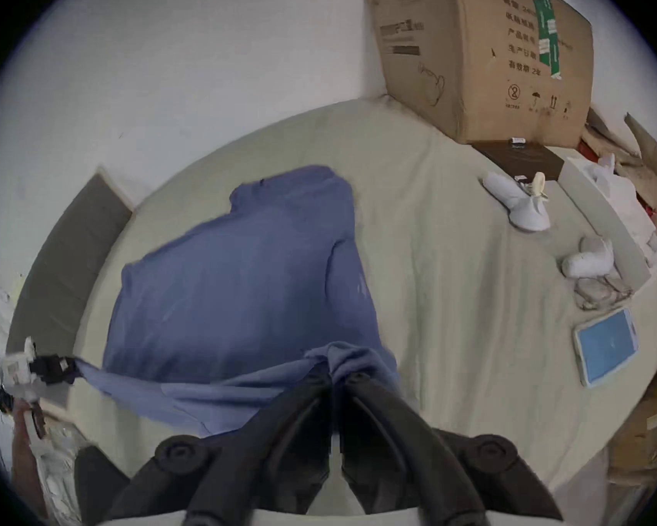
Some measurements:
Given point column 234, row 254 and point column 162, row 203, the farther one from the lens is point column 162, row 203.
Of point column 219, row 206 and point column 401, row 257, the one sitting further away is point column 219, row 206.
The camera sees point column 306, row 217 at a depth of 33.0 centimetres.
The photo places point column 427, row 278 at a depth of 23.3 centimetres.
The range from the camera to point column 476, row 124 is 35.2 centimetres.
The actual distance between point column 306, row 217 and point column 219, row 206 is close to 27.9 centimetres.
